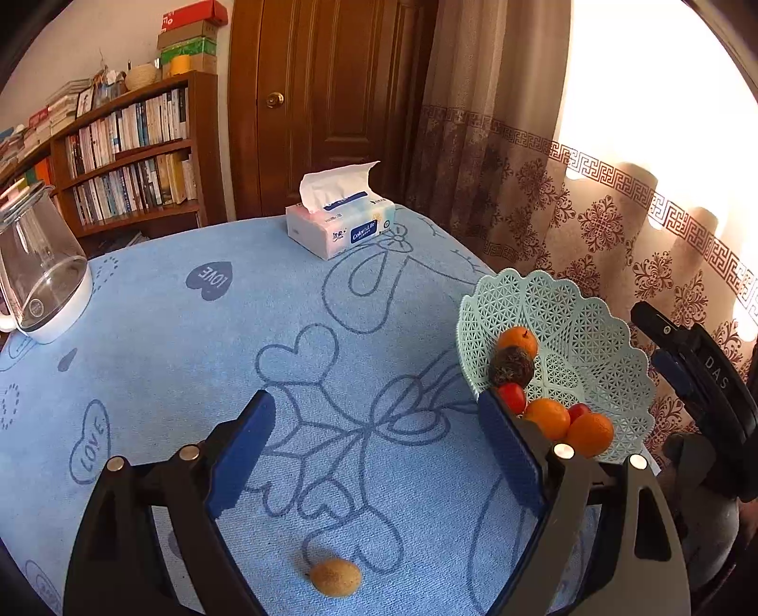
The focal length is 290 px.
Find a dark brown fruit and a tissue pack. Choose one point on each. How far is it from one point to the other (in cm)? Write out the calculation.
Dark brown fruit: at (511, 364), depth ≈ 21.7 cm
Tissue pack: at (335, 227), depth ≈ 33.6 cm
Gap in the image plane ≈ 21.4 cm
Depth gap = 33.6 - 21.7 = 11.9 cm
Straight-line distance = √(gap in the image plane² + depth gap²) = √(21.4² + 11.9²) = 24.5 cm
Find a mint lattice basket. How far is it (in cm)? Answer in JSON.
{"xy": [588, 362], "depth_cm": 25.2}
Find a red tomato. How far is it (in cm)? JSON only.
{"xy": [511, 392], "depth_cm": 20.4}
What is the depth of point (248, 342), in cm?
24.6
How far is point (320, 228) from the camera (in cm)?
33.3
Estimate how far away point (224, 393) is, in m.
0.208
